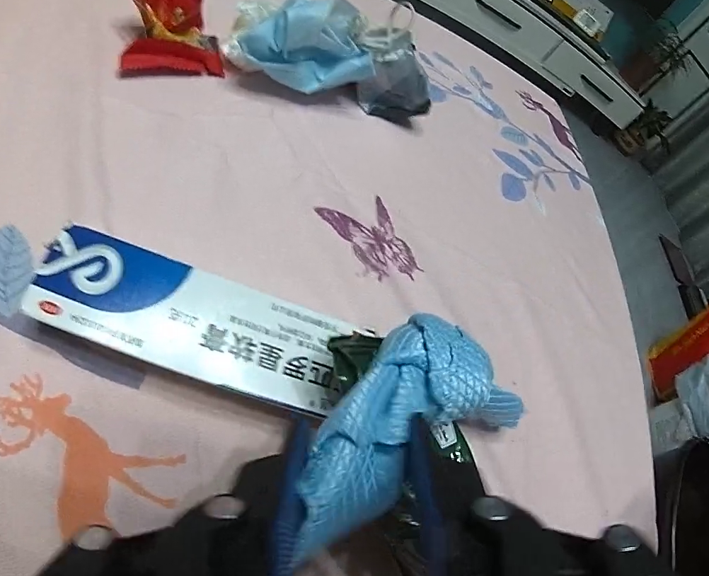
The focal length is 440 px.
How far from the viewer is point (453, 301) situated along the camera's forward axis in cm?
24.0

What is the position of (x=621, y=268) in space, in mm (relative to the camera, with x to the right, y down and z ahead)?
(944, -84, 1336)

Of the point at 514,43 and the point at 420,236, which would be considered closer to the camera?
the point at 420,236

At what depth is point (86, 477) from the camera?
121mm

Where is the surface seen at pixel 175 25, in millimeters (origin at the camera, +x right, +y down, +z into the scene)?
(-115, -173, 229)

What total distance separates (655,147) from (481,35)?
1373 millimetres

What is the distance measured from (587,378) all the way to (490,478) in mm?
124

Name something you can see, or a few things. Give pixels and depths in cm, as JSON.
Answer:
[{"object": "pink deer-print tablecloth", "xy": [231, 160], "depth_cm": 21.8}, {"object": "knotted blue cloth", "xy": [407, 387], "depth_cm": 12.8}]

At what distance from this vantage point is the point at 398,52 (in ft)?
0.874

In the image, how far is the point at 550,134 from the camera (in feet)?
1.474

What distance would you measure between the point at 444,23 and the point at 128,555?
6.653 ft

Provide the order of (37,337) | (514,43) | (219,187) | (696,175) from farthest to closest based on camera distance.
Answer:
(696,175) → (514,43) → (219,187) → (37,337)

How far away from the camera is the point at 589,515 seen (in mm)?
210

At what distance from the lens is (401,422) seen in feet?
0.389

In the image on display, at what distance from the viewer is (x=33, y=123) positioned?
0.567 feet

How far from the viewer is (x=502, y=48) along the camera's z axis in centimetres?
165.6

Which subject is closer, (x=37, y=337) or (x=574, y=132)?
(x=37, y=337)

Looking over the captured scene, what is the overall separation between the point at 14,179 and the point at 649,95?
8.983ft
